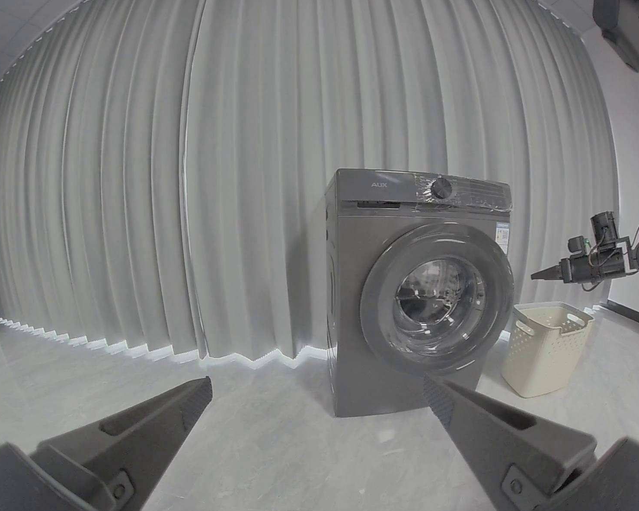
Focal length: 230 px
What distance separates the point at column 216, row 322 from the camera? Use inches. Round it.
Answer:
41 in
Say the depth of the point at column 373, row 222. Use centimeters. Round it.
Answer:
59 cm
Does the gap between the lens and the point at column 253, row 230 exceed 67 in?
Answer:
No
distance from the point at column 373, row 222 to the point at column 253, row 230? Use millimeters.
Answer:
577 mm
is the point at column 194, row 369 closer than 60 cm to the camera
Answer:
No
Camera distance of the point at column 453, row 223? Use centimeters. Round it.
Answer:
60 cm
